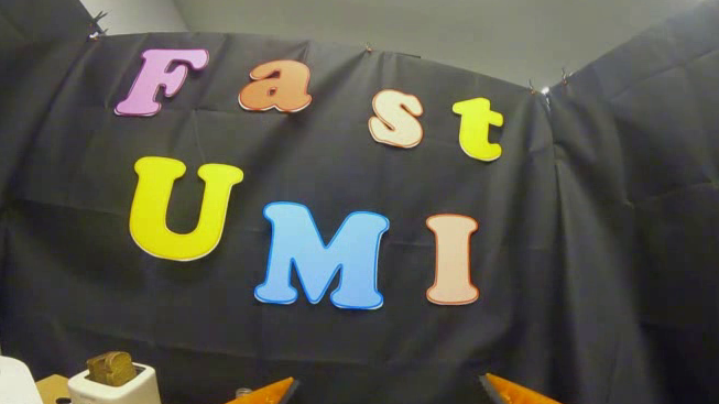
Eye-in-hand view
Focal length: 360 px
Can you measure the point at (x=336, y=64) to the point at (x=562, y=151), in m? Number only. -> 0.896
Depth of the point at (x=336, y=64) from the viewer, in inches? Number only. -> 45.5
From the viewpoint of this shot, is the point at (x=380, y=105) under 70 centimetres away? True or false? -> False.
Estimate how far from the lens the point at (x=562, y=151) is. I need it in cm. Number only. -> 117.6
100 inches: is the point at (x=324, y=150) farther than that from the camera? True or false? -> False.
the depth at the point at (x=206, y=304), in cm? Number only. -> 88.8
